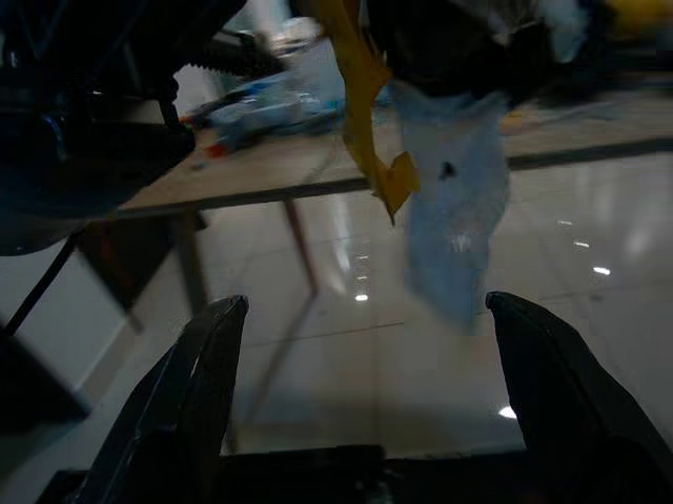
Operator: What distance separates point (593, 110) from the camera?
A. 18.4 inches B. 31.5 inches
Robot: A.
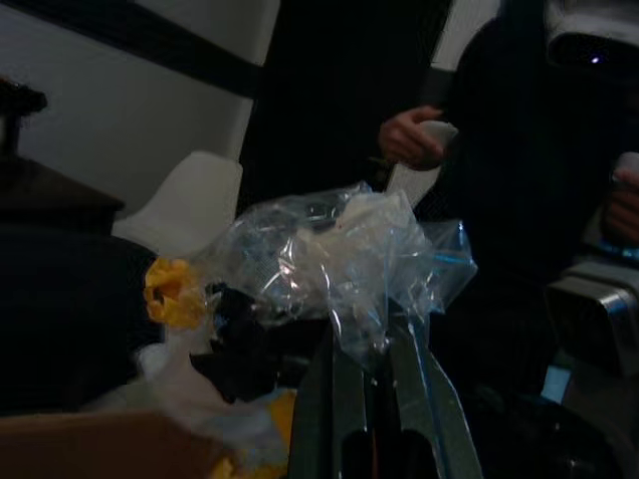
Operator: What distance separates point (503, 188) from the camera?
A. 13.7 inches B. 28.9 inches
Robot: B.
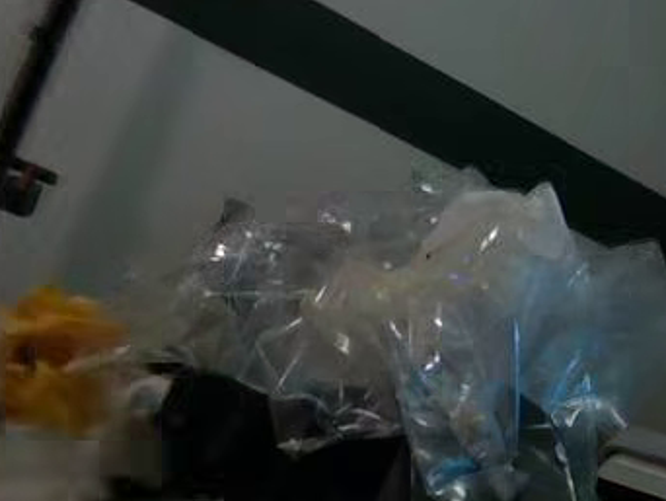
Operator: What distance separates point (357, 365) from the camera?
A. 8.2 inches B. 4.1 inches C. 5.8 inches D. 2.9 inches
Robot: B.
